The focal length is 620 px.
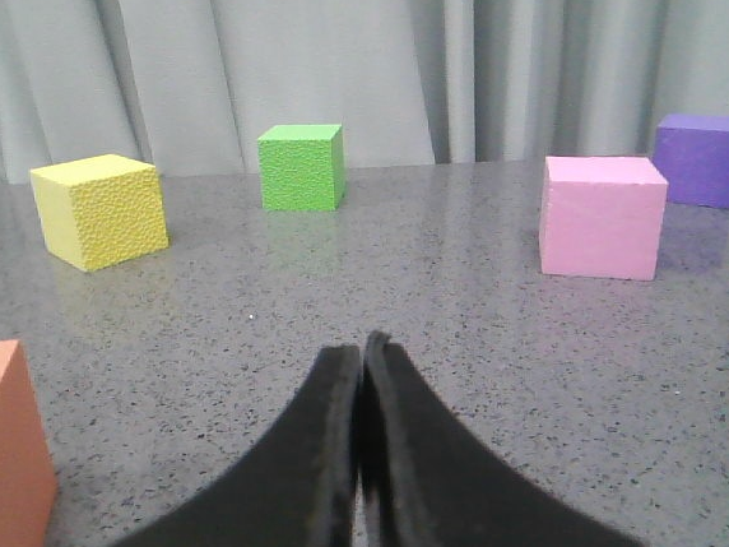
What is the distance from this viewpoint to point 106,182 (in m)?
0.40

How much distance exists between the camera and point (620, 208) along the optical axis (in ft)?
1.16

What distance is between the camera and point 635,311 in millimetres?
335

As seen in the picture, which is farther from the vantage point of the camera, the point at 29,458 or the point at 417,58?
the point at 417,58

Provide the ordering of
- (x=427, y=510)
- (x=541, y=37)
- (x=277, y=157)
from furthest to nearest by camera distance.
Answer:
(x=541, y=37) → (x=277, y=157) → (x=427, y=510)

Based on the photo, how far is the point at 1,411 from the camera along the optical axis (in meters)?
0.18

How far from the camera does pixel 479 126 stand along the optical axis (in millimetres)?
655

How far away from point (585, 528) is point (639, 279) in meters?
0.34

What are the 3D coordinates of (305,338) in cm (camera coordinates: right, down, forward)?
(-3.0, 3.3, 31.9)

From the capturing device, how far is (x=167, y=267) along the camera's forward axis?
41.0cm

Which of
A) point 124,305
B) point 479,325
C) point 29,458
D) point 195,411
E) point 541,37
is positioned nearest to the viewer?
point 29,458

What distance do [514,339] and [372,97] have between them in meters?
0.37

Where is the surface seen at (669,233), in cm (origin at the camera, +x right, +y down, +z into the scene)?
(21.1, -2.8, 43.6)

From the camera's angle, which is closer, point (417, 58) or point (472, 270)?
point (472, 270)

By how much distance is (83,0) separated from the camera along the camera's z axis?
0.55 metres

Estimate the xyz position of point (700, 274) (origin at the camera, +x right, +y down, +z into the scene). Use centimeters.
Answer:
(19.8, 0.0, 37.4)

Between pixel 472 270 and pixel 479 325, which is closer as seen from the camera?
pixel 479 325

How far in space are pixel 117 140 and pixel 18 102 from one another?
9.6 centimetres

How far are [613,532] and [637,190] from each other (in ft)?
1.05

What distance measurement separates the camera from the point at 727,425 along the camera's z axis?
24.9 centimetres

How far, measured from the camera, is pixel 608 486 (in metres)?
0.22

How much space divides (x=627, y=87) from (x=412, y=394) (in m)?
0.63

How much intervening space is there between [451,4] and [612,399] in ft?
1.44
